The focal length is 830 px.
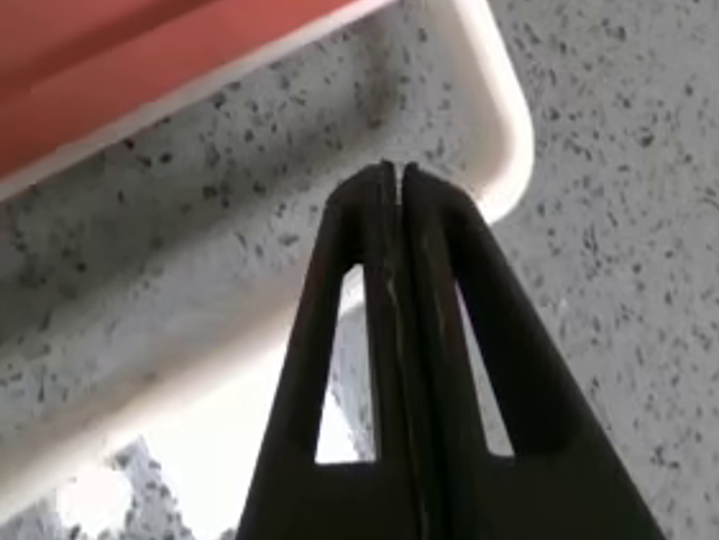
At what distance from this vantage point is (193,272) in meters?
0.187

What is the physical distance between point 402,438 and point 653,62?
18.3cm

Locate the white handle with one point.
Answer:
(484, 98)

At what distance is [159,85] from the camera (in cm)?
10.4

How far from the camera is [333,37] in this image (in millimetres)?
192

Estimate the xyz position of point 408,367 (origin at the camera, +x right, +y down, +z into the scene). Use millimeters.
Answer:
(5, 11, 91)

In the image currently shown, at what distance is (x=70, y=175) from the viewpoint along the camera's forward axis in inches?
6.79

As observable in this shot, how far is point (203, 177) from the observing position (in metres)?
0.184

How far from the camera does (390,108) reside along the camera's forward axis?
20.0 cm

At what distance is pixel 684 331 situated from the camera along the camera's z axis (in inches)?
9.88

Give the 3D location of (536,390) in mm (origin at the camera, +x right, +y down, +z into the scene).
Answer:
(19, 13, 89)

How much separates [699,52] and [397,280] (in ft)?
0.579

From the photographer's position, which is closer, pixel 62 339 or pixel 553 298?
pixel 62 339

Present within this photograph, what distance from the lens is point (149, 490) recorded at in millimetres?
191

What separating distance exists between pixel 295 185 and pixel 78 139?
9.3 cm

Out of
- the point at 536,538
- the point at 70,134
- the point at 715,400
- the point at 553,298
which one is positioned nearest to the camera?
the point at 536,538

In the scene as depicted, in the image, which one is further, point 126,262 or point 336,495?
point 126,262

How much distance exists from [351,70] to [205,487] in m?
0.105
